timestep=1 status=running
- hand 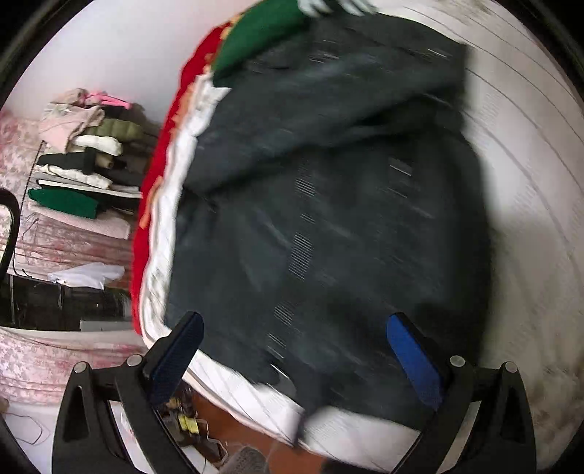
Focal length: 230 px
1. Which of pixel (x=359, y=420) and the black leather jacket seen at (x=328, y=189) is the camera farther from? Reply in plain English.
The black leather jacket seen at (x=328, y=189) lies farther out.
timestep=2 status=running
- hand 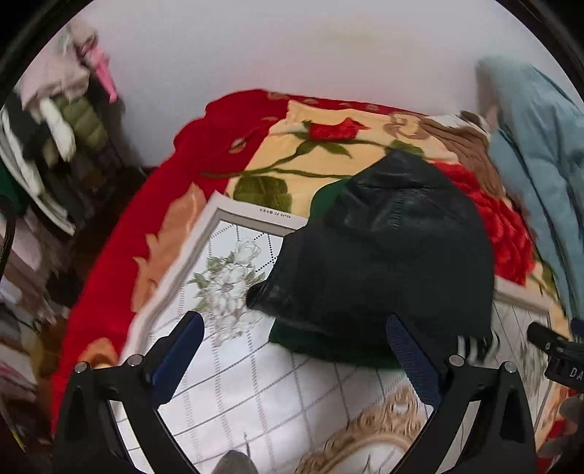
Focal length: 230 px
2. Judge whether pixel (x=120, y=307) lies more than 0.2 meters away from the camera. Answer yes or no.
yes
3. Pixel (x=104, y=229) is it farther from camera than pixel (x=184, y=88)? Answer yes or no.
yes
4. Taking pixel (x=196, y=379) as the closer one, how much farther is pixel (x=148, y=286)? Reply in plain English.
My estimate is 0.081 meters.
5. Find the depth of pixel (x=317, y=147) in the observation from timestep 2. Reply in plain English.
Around 0.545 meters.
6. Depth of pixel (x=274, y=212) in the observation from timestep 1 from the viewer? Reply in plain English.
Depth: 0.238 meters.
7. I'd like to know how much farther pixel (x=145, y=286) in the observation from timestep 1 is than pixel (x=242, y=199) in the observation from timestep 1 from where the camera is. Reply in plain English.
Pixel (x=145, y=286) in the observation from timestep 1 is farther by 0.198 meters.
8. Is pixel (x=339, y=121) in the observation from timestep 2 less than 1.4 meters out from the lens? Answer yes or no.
yes
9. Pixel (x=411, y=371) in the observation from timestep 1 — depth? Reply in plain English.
I'd estimate 0.074 meters.
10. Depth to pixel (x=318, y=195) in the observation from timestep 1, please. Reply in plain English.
0.207 meters, roughly.
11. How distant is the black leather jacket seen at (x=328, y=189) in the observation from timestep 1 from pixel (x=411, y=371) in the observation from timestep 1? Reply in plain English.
It's about 0.165 meters.
